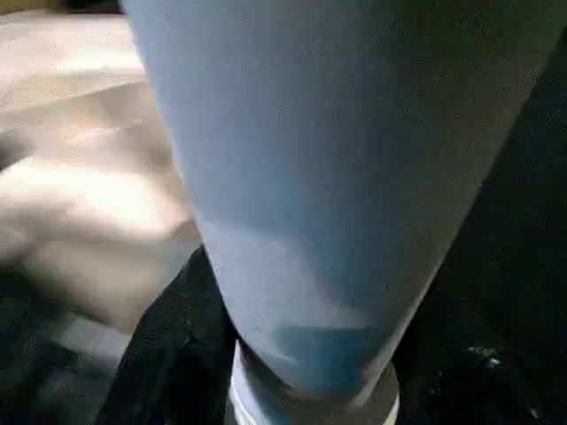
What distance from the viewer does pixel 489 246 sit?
192 mm

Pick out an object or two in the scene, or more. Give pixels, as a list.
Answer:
- leg (318, 176)

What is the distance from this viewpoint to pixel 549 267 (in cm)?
17.9

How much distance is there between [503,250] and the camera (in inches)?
7.47
